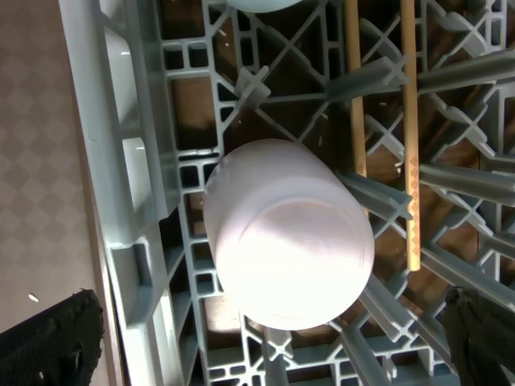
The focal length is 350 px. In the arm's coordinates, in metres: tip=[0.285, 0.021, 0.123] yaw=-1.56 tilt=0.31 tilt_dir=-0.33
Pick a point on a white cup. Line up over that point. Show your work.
White cup: at (288, 226)
Going straight down, the gripper lands at: (257, 283)
Gap right in the picture ≈ 0.010 m
Gap up in the picture ≈ 0.020 m
Picture right, in the arm's axes = (cos(yaw), sin(yaw)) = (cos(-1.56), sin(-1.56)) = (0.011, -1.000)
Picture up, in the arm's axes = (-sin(yaw), cos(yaw)) = (1.000, 0.011)
Move = gap right × picture right + gap up × picture up = 0.010 × (0.011, -1.000) + 0.020 × (1.000, 0.011) = (0.020, -0.010) m
Target = tip + move = (0.285, 0.021) + (0.020, -0.010) = (0.305, 0.011) m
Length of the move = √(0.020² + (-0.010)²) = 0.022 m
Already lined up (within 0.02 m)? 0.022 ≥ 0.02, so no
